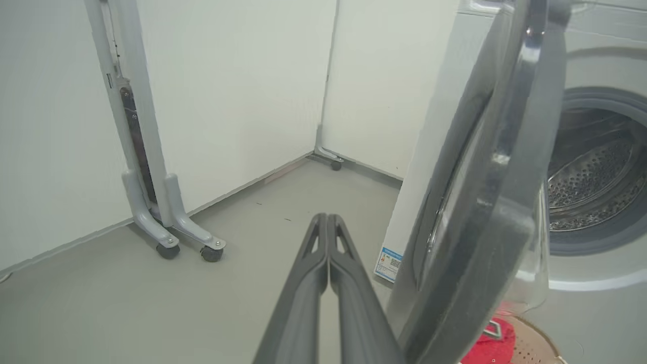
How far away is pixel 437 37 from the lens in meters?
0.883

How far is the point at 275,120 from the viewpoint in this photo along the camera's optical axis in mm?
972

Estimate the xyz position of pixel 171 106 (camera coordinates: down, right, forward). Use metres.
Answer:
(-0.227, -0.398, 0.626)

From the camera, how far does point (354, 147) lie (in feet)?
4.058

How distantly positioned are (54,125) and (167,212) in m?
0.334

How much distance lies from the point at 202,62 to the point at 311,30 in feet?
1.630

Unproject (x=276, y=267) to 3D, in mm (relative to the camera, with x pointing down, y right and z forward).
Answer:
(216, -143, 732)

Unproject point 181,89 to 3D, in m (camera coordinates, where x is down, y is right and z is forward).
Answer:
(-0.273, -0.374, 0.629)

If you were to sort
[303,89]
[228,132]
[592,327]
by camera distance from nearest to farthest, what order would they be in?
[592,327], [228,132], [303,89]

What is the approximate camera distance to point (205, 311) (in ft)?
1.897

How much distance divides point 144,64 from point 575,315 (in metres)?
1.078

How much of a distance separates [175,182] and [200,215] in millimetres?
184

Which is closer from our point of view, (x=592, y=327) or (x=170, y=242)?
(x=592, y=327)

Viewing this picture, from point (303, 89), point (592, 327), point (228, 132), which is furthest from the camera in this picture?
point (303, 89)

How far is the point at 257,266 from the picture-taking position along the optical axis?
2.368 feet

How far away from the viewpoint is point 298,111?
1077 mm

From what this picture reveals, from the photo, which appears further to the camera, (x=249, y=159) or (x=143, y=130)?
(x=249, y=159)

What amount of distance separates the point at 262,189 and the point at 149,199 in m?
0.422

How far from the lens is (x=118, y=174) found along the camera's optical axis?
26.04 inches

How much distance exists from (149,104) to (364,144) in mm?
876

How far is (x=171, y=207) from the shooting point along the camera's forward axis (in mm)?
737

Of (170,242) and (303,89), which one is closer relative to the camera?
(170,242)

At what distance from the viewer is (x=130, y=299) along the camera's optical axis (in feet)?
1.845
